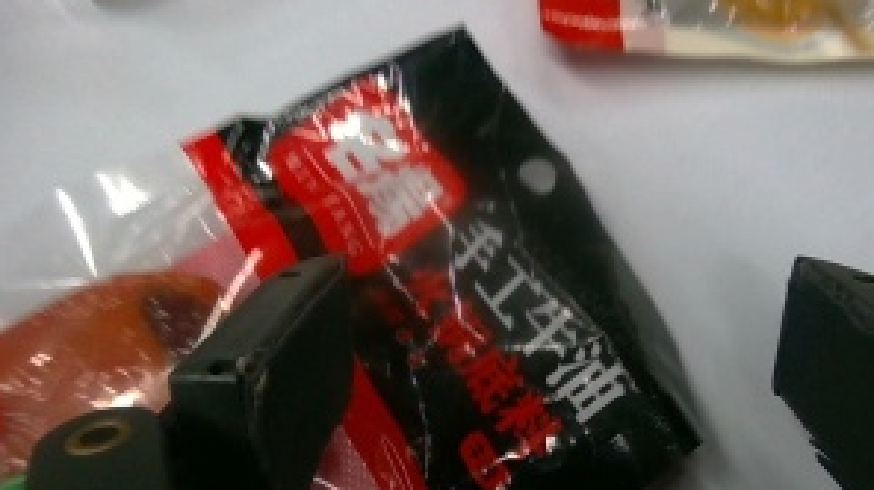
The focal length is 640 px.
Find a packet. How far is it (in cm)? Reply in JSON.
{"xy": [518, 423], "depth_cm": 10.6}
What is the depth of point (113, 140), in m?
0.167
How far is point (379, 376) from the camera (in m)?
0.113
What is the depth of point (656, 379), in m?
0.108
